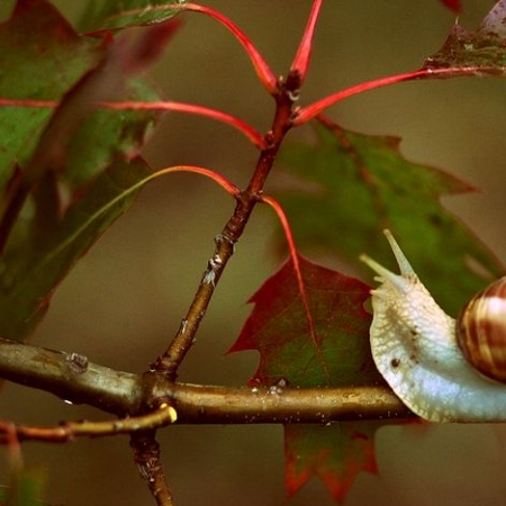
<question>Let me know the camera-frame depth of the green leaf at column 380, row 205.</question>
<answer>Its depth is about 0.299 m.</answer>
